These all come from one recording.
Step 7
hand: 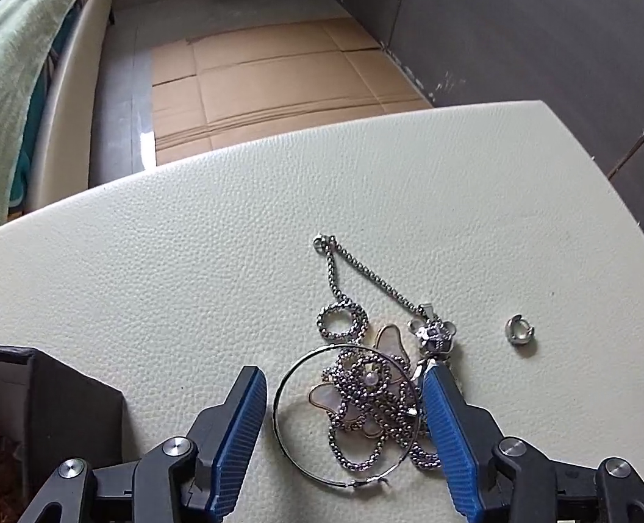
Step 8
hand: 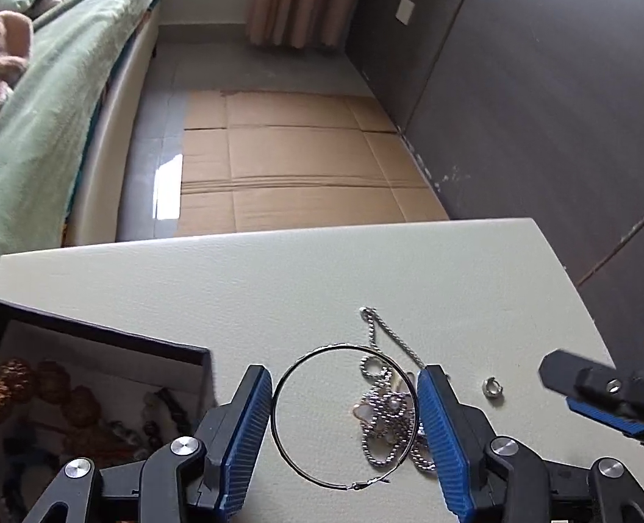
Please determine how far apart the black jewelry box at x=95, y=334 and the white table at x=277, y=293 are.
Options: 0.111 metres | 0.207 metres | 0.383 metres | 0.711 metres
0.111 metres
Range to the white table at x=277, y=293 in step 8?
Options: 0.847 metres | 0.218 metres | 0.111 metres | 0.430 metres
0.218 metres
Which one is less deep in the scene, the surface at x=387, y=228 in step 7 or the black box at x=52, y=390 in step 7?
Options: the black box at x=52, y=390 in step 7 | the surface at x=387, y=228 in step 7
the black box at x=52, y=390 in step 7
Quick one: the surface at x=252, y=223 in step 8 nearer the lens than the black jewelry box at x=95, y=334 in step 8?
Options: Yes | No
No
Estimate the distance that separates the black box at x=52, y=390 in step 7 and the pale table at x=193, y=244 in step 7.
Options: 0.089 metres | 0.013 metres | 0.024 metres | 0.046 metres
0.089 metres
